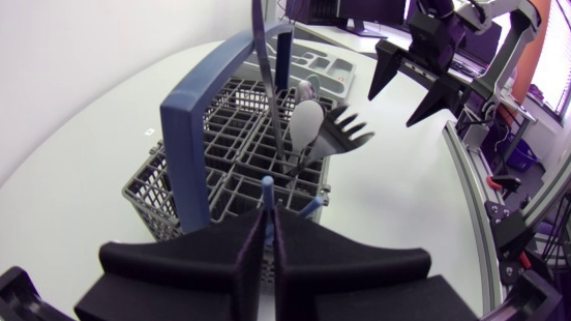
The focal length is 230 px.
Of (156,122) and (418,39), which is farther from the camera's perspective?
(156,122)

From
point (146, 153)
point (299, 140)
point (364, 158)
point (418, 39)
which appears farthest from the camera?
point (364, 158)

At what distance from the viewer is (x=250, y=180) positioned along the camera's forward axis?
0.18m

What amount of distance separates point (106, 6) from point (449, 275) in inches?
35.38

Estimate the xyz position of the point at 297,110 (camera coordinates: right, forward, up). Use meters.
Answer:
(0.010, 0.195, 0.042)

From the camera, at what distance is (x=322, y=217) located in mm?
302

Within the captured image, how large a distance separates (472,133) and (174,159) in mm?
562

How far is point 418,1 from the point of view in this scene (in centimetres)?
23.3

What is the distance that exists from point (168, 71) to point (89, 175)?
408 mm

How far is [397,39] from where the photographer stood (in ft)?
4.82

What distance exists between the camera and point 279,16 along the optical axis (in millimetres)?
1405

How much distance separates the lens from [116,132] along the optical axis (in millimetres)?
371

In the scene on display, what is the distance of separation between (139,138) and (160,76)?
0.29 meters

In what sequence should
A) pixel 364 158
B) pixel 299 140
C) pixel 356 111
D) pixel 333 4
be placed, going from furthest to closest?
pixel 333 4 > pixel 356 111 > pixel 364 158 > pixel 299 140

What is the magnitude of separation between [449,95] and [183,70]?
0.64m

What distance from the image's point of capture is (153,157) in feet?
0.58

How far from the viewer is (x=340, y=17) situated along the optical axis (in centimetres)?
112.2

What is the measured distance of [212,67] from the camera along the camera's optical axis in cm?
10.3

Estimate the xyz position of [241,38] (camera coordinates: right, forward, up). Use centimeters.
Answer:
(-2.6, 12.8, 7.4)

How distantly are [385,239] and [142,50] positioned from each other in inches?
31.12

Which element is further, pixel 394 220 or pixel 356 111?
pixel 356 111

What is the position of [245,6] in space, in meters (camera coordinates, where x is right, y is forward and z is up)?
(-0.215, 1.102, 0.863)
